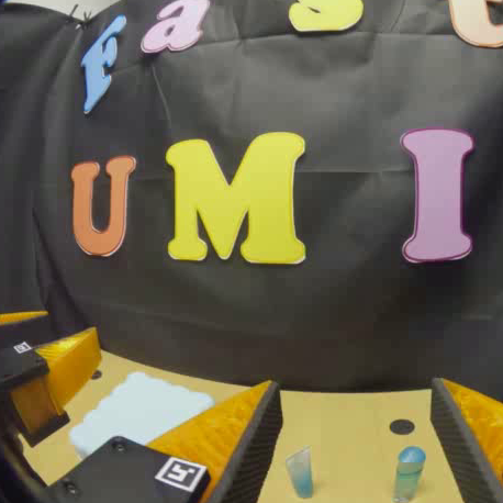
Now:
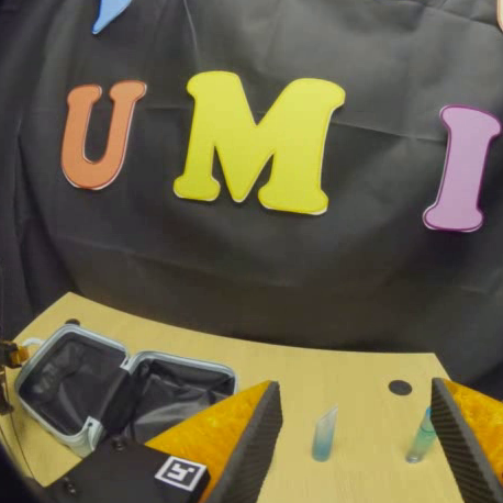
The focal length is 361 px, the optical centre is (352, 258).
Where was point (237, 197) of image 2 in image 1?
[223, 254]
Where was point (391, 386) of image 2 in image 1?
[393, 425]
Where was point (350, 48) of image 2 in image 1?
[306, 94]
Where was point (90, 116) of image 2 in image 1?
[93, 191]
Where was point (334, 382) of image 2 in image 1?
[338, 424]
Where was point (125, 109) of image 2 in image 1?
[121, 182]
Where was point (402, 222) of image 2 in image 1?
[383, 259]
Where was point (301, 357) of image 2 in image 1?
[302, 401]
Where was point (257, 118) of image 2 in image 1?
[228, 178]
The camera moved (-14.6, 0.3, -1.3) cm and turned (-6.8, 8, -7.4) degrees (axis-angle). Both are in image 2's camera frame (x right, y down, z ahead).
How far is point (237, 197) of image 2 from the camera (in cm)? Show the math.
Match in image 1: (223, 254)
Lens distortion: too large to triangulate
Depth ≈ 77.3 cm
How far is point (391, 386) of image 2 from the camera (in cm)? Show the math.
Match in image 1: (393, 425)
Lens distortion: too large to triangulate
Depth ≈ 80.0 cm
